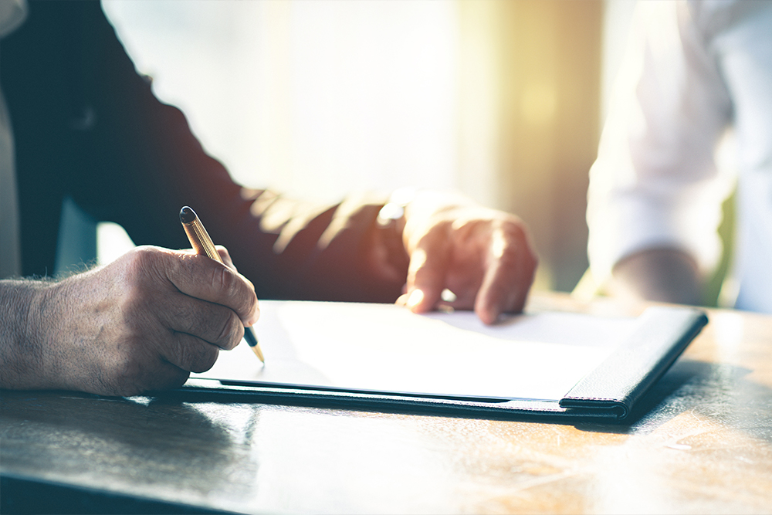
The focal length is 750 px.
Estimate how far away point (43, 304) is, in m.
0.51
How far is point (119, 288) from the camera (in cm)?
47.4
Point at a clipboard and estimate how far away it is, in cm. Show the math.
Pixel: (451, 358)
Edge pixels: (181, 389), (682, 350)
Span in pixels = sqrt((682 - 181)^2 + (389 - 350)^2) = 503 px
Physical span: about 34.6 cm
Distance from the camera = focal length * physical span / span in pixels = 750 * 34.6 / 503 = 51.6 cm
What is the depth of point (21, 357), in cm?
49.0
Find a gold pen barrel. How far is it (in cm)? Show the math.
Pixel: (212, 253)
Edge pixels: (184, 207), (263, 361)
Span in pixels = sqrt((263 - 184)^2 + (361 - 207)^2) = 173 px
Physical span: about 10.6 cm
Distance from the camera = focal length * physical span / span in pixels = 750 * 10.6 / 173 = 46.0 cm
